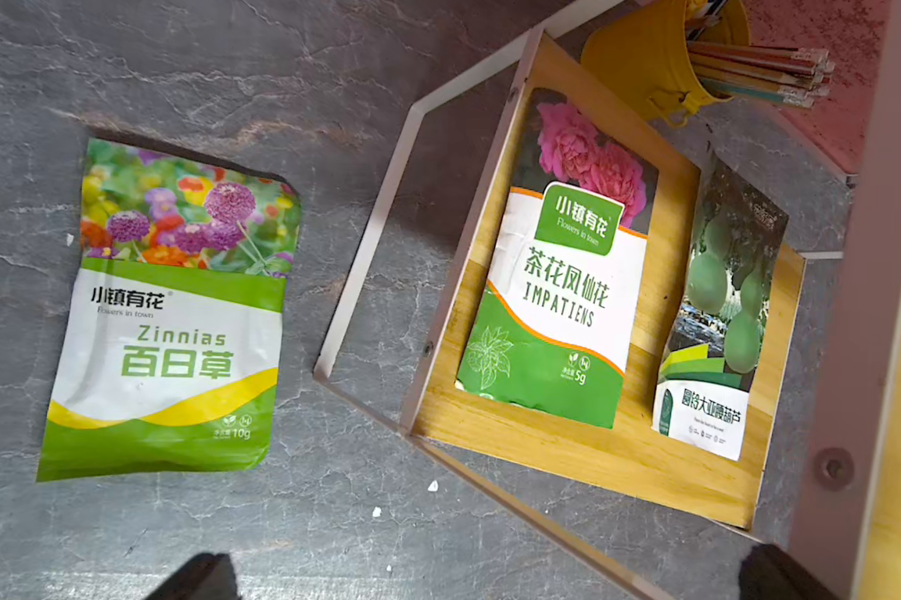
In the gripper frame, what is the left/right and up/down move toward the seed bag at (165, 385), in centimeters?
It's 19.1 cm to the left and 10.9 cm down in the gripper's frame.
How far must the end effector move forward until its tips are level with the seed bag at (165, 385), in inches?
Approximately 7.5 in.
